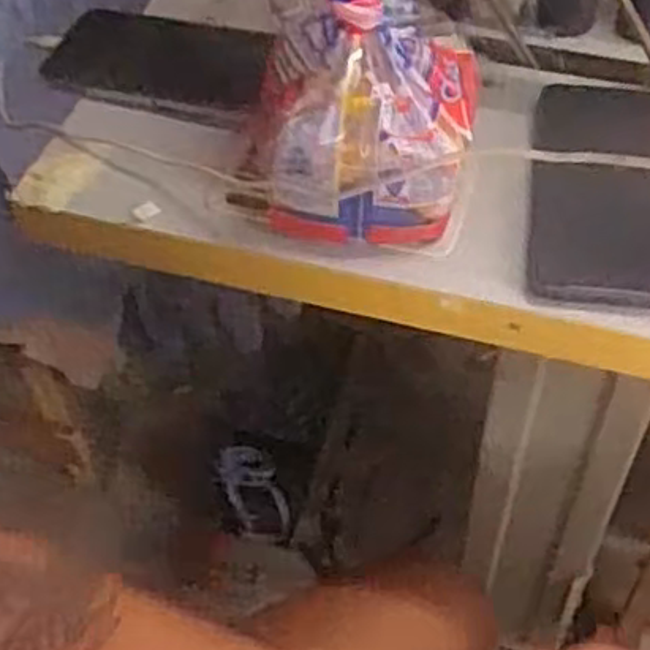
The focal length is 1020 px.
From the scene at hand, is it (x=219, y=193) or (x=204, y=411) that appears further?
(x=204, y=411)

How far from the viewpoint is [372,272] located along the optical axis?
570 millimetres

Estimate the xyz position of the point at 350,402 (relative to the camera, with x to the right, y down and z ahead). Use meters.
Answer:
(0.033, 0.098, 1.304)

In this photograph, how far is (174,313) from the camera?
1135mm

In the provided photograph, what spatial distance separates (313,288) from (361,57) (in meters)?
0.134

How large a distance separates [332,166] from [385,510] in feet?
2.682

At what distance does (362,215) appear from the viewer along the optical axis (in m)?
0.559

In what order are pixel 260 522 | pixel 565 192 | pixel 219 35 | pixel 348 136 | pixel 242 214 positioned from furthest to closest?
pixel 260 522 → pixel 565 192 → pixel 219 35 → pixel 242 214 → pixel 348 136

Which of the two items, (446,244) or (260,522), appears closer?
(446,244)

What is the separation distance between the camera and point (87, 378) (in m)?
1.022

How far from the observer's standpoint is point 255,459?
1149mm

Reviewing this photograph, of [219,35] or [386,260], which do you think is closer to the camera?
[386,260]

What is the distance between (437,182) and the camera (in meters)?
0.532

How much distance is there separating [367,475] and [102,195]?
29.83 inches

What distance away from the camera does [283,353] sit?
1.317 m

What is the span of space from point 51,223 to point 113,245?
38 mm

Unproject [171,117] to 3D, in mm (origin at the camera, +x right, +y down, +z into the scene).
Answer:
(-97, -131, 647)

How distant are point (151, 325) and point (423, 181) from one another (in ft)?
2.179

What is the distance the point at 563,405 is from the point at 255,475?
1.396ft

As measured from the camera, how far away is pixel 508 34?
26.54 inches

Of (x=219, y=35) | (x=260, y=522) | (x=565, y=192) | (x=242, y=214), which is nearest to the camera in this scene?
(x=242, y=214)

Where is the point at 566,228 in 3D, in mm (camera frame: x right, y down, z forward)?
(185, -74, 772)

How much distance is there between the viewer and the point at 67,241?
618 millimetres
